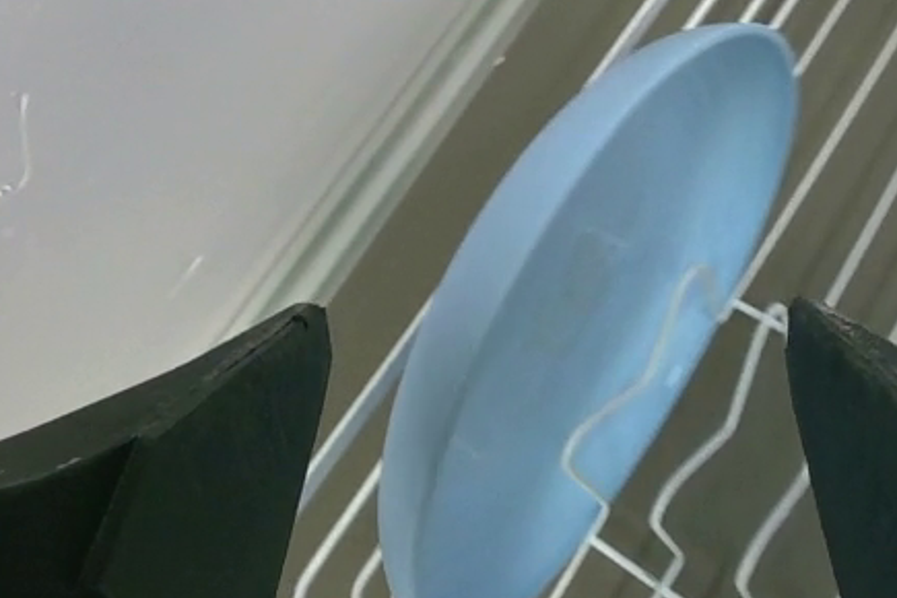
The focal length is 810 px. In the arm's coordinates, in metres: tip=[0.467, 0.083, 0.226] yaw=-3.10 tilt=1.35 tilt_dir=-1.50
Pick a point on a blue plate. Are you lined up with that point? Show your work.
Blue plate: at (646, 186)
Where the gripper would land if it went straight down: (618, 483)
Offset right in the picture ≈ 0.017 m
Offset up in the picture ≈ 0.073 m
Picture right, in the arm's axes = (cos(yaw), sin(yaw)) = (cos(-3.10), sin(-3.10)) = (-0.999, -0.042)
Picture up, in the arm's axes = (-sin(yaw), cos(yaw)) = (0.042, -0.999)
Move = offset right · picture right + offset up · picture up = 0.017 · (-0.999, -0.042) + 0.073 · (0.042, -0.999) = (-0.014, -0.074) m
New position = tip + move = (0.467, 0.083) + (-0.014, -0.074) = (0.453, 0.009) m
Length of the move = √((-0.014)² + (-0.074)²) = 0.075 m
Lined up (within 0.02 m)? 0.075 ≥ 0.02, so no
